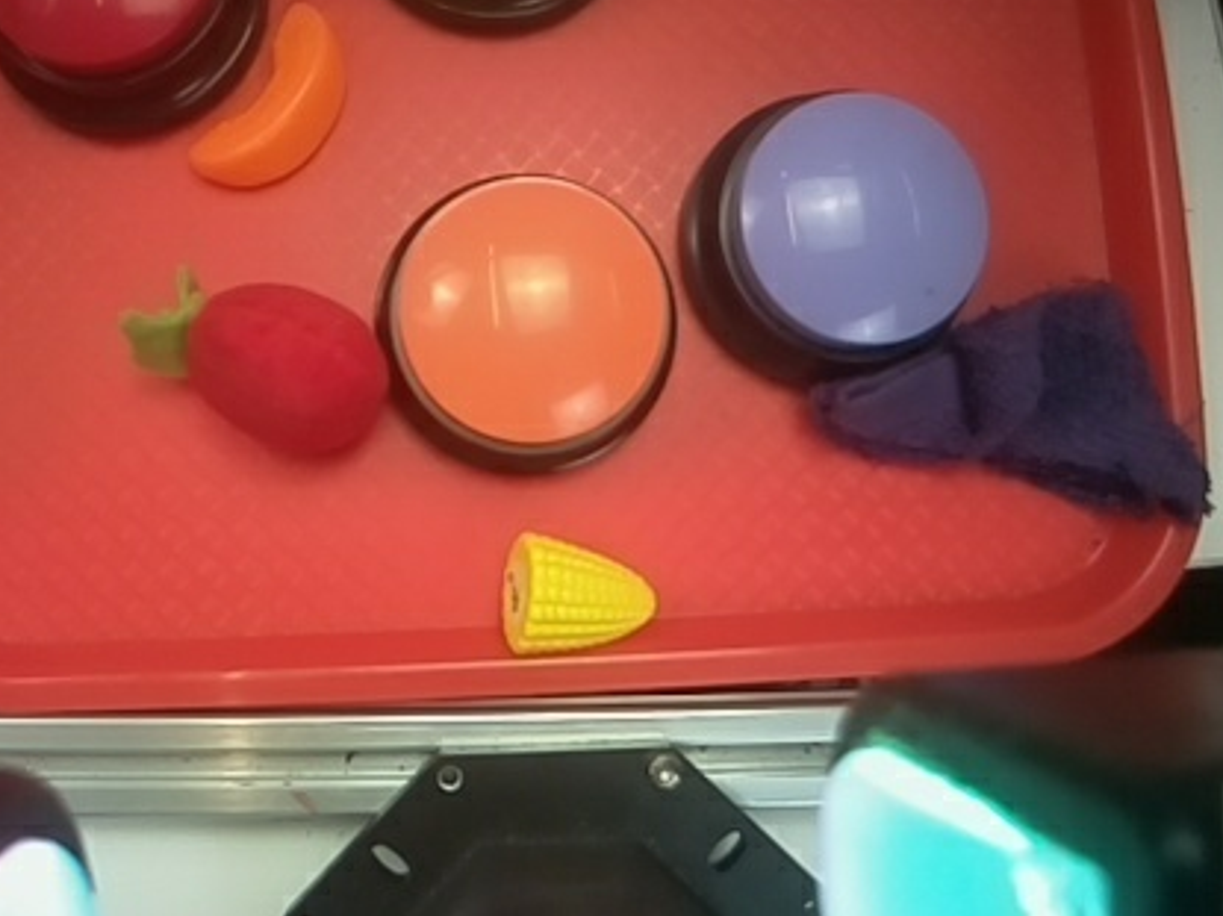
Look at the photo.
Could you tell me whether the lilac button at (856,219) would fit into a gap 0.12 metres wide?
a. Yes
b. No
a

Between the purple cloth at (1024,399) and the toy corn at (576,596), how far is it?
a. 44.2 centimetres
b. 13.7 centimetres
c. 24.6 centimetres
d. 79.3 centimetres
b

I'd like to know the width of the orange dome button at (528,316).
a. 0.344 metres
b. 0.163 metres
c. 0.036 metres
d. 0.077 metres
d

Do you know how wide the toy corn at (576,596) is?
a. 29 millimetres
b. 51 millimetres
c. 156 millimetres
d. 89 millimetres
a

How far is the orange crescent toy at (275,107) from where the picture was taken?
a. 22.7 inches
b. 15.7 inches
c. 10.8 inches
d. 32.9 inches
c

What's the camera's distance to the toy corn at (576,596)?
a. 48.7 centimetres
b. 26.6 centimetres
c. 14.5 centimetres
b

